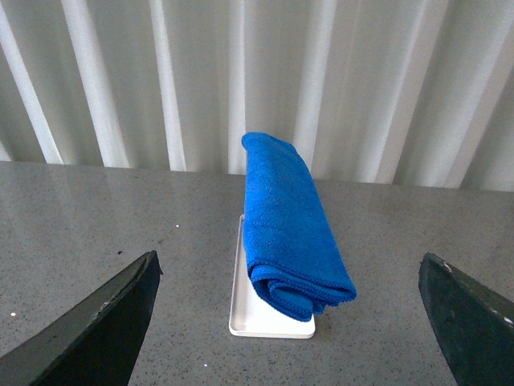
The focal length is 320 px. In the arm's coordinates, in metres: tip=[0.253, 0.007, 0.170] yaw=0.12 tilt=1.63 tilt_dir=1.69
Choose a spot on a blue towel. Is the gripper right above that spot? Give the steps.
Blue towel: at (297, 271)
Going straight down, the gripper lands: below the picture
Error right in the picture ≈ 0.034 m
Error up in the picture ≈ 0.158 m
Picture right, in the arm's axes = (cos(yaw), sin(yaw)) = (cos(0.12), sin(0.12)) = (0.993, 0.120)
Picture up, in the arm's axes = (-sin(yaw), cos(yaw)) = (-0.120, 0.993)
Move = error right * picture right + error up * picture up = 0.034 * (0.993, 0.120) + 0.158 * (-0.120, 0.993) = (0.015, 0.161) m
Target = tip + move = (0.253, 0.007) + (0.015, 0.161) = (0.268, 0.168) m
Length of the move = sqrt(0.015^2 + 0.161^2) = 0.162 m
Lined up (within 0.02 m)? 0.162 >= 0.02, so no
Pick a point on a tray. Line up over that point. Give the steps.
Tray: at (254, 318)
Going straight down, the gripper lands: below the picture
Error right in the picture ≈ -0.004 m
Error up in the picture ≈ 0.216 m
Picture right, in the arm's axes = (cos(yaw), sin(yaw)) = (cos(0.12), sin(0.12)) = (0.993, 0.120)
Picture up, in the arm's axes = (-sin(yaw), cos(yaw)) = (-0.120, 0.993)
Move = error right * picture right + error up * picture up = -0.004 * (0.993, 0.120) + 0.216 * (-0.120, 0.993) = (-0.030, 0.214) m
Target = tip + move = (0.253, 0.007) + (-0.030, 0.214) = (0.223, 0.221) m
Length of the move = sqrt((-0.030)^2 + 0.214^2) = 0.216 m
Lined up already (within 0.02 m)? 0.216 >= 0.02, so no
